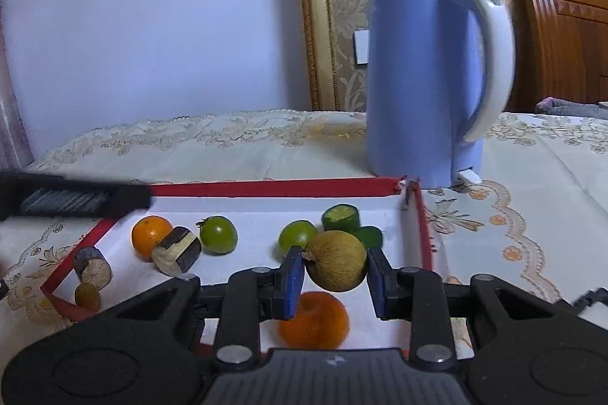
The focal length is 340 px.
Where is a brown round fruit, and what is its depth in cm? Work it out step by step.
Pixel: (336, 261)
Edges: (335, 230), (335, 292)
Apparent size = 292 - 230 = 62 px
Real size ≈ 2.6 cm
Distance from the camera = focal length × real size / apparent size = 340 × 2.6 / 62 = 14.3 cm
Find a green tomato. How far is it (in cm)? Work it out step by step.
Pixel: (219, 234)
Edges: (214, 215), (222, 255)
Apparent size = √((222 - 214)² + (255 - 215)²) = 41 px
Real size ≈ 3.6 cm
Distance from the camera = focal length × real size / apparent size = 340 × 3.6 / 41 = 29.9 cm
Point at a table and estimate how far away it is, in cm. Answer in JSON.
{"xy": [566, 214], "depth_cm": 29.6}
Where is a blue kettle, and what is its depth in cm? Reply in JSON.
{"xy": [422, 83], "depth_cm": 33.1}
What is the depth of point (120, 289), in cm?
25.2
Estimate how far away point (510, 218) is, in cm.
30.6
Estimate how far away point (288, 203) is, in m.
0.343
